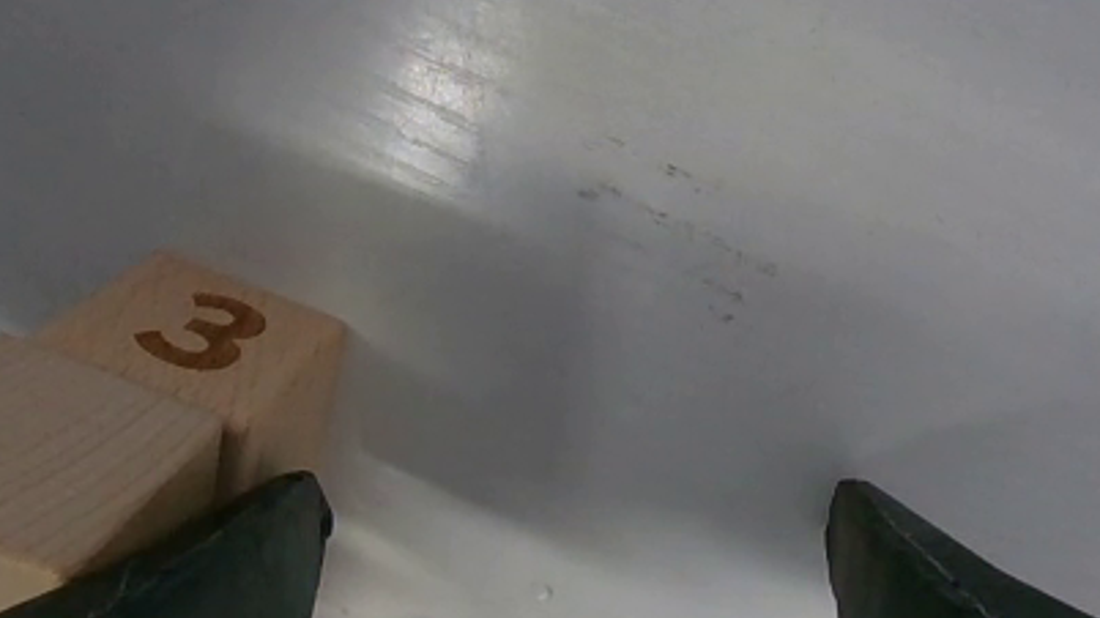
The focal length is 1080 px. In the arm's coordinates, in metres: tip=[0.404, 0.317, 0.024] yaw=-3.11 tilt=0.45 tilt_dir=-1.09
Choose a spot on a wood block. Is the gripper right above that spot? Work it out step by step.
Wood block: pixel (20, 468)
Spot straight below the gripper: (587, 469)
Gap right in the picture ≈ -0.049 m
Gap up in the picture ≈ 0.025 m
Picture right, in the arm's axes = (cos(yaw), sin(yaw)) = (cos(-3.11), sin(-3.11)) = (-1.000, -0.032)
Picture up, in the arm's axes = (-sin(yaw), cos(yaw)) = (0.032, -1.000)
Move = gap right × picture right + gap up × picture up = -0.049 × (-1.000, -0.032) + 0.025 × (0.032, -1.000) = (0.050, -0.023) m
New position = tip + move = (0.404, 0.317) + (0.050, -0.023) = (0.454, 0.294) m
Distance to move = √(0.050² + (-0.023)²) = 0.055 m
Lined up (within 0.02 m)? 0.055 ≥ 0.02, so no
